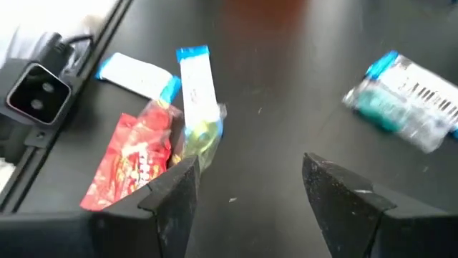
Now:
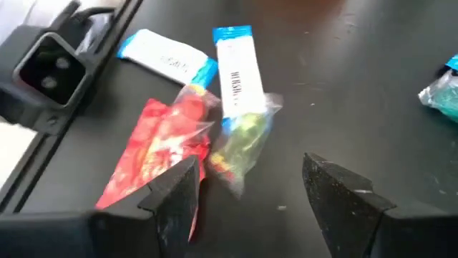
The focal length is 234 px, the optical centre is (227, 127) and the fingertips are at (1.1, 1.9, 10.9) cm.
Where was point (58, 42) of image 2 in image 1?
[43, 70]
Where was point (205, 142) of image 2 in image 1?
[167, 147]
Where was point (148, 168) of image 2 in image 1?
[122, 171]
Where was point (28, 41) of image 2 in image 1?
[17, 72]
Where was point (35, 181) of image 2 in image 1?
[28, 187]
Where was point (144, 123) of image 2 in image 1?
[119, 133]
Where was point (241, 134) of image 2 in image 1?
[197, 138]
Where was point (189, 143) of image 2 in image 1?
[154, 148]
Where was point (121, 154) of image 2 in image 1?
[100, 160]
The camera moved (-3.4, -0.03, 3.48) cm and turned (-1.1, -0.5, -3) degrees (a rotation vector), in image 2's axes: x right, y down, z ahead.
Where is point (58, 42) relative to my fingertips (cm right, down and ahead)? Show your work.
In image 1: (43, 70)
Lens distortion: small
With the camera's turn undone = (43, 70) rotated by (1.1, 0.5, 3) degrees = (49, 56)
Shift in y = 56 - 42 = 14 px
Pixels from centre = 56 - 127 = -71 px
Depth = (focal length * move down - pixels from centre * move ahead) / shift = (234 * (-0.03) - (-71) * 3.48) / 14 = (-7.02 - (-247.08)) / 14 = 240.06 / 14 = 17.1 cm
Right of the camera: about -12.6 cm
Down from the camera: about -6.3 cm
Offset = (right, down, depth) - fingertips = (-12.6, -6.3, 17.1) - (1.1, 1.9, 10.9) = (-13.7, -8.2, 6.2) cm
If I closed now, would that point be between the fingertips? no
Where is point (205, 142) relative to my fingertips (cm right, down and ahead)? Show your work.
In image 1: (167, 147)
Lens distortion: small
With the camera's turn undone = (167, 147) rotated by (1.1, 0.5, 3) degrees = (168, 139)
Shift in x = 168 - 205 = -37 px
Pixels from centre = 168 - 227 = -59 px
Depth = (focal length * move right - pixels from centre * move ahead) / shift = (234 * (-3.4) - (-59) * 3.48) / (-37) = (-795.6 - (-205.32)) / (-37) = -590.28 / (-37) = 16.0 cm
Right of the camera = (x - centre x) * depth / focal length = (205 - 227) * 16.0 / 234 = -1.5 cm
Down from the camera = (y - centre y) * depth / focal length = (142 - 127) * 16.0 / 234 = 1.0 cm
Offset = (right, down, depth) - fingertips = (-1.5, 1.0, 16.0) - (1.1, 1.9, 10.9) = (-2.6, -0.9, 5.1) cm
If I closed now, would that point be between the fingertips? no
